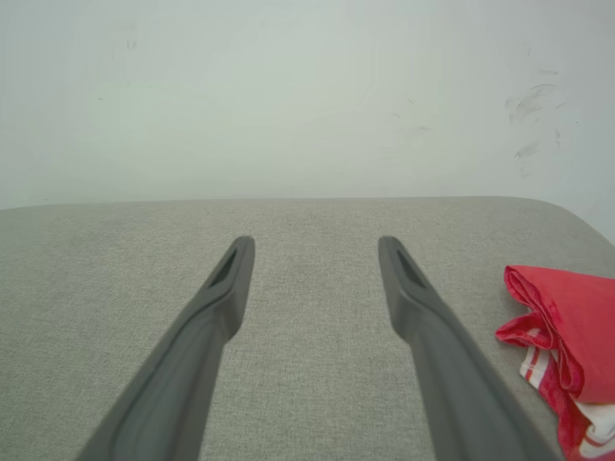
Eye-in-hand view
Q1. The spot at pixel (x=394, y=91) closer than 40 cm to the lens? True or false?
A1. false

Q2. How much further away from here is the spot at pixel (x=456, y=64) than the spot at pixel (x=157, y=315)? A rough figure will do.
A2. 24 cm

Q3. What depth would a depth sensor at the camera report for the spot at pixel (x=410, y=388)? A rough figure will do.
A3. 23 cm

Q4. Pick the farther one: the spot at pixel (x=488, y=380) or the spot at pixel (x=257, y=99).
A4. the spot at pixel (x=257, y=99)

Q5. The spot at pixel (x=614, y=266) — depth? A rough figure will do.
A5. 34 cm

